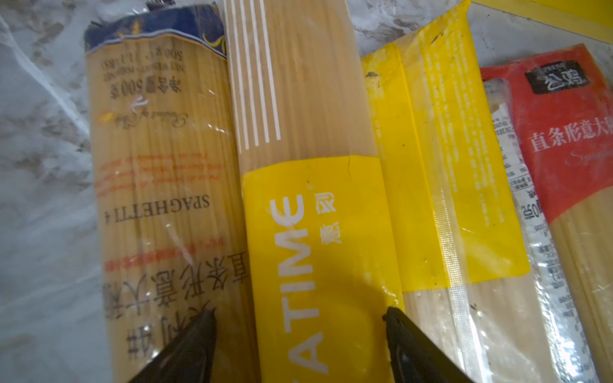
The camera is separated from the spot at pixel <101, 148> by 4.0 inches.
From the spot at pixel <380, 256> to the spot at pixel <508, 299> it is 2.9 inches.
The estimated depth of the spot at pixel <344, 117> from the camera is 4.3 inches.
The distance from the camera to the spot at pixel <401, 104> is 4.8 inches.
